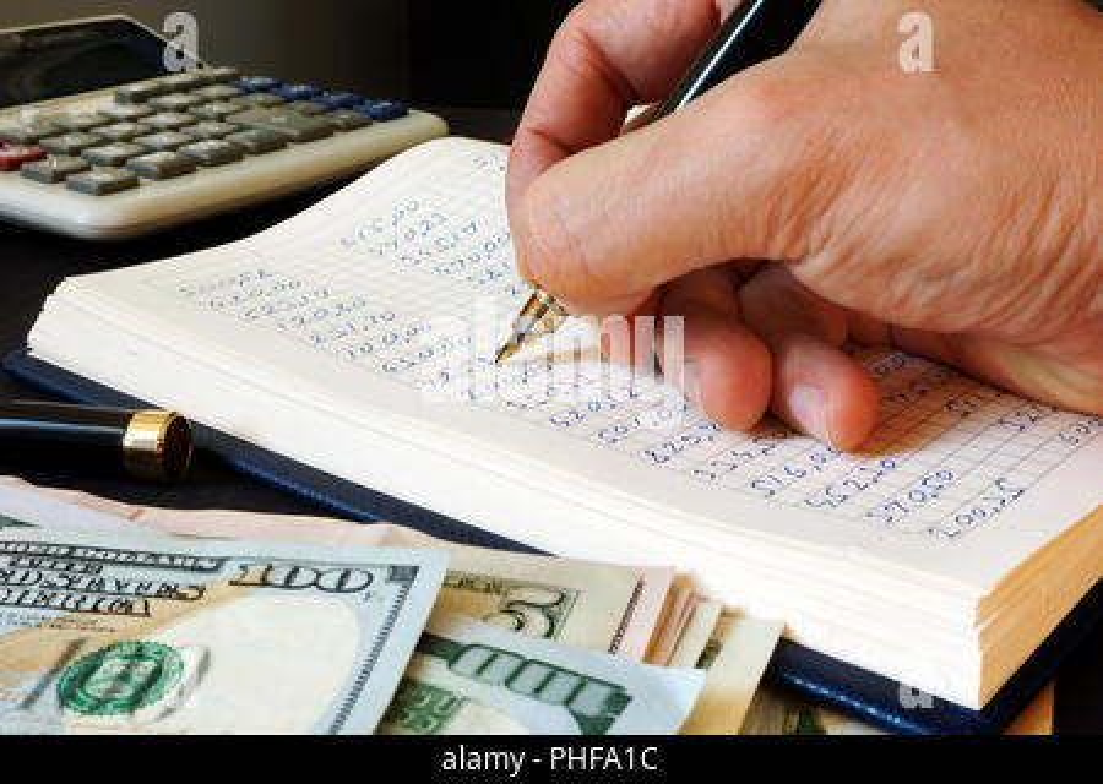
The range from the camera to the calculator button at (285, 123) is 0.557 m.
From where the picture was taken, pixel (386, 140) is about 0.570 m away.
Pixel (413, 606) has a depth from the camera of 0.322 m.
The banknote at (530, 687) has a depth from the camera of 0.312 m.
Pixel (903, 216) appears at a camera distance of 0.361 m.
